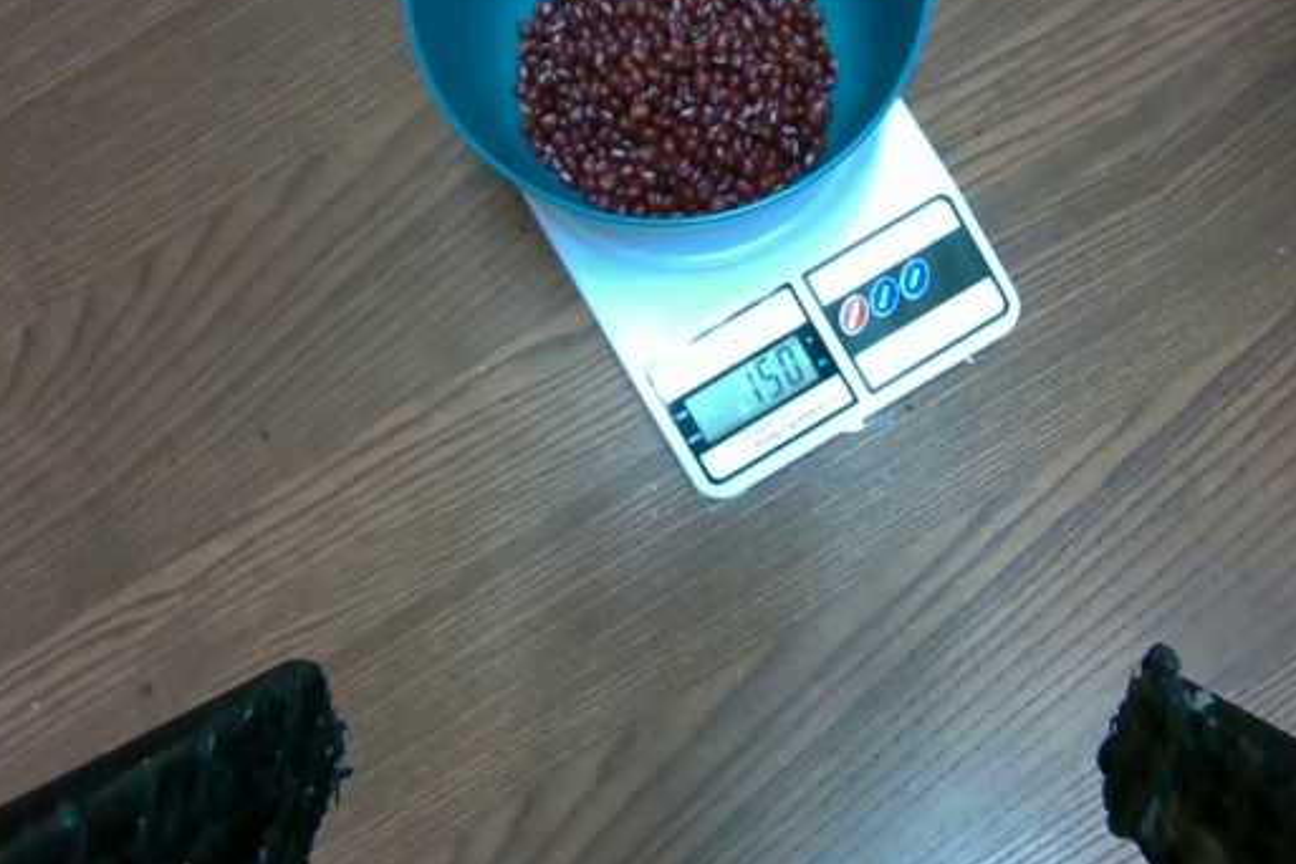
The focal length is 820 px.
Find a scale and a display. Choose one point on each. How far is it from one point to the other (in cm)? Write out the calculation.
Scale: pixel (784, 314), depth ≈ 33.0 cm
Display: pixel (779, 375), depth ≈ 33.3 cm
Gap across the image ≈ 2.4 cm
Depth gap = 33.3 - 33.0 = 0.3 cm
Total distance = sqrt(gap across the image^2 + depth gap^2) = sqrt(2.4^2 + 0.3^2) = 2.4 cm
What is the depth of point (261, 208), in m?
0.357
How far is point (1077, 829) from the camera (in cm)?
33.4
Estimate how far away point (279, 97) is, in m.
0.361
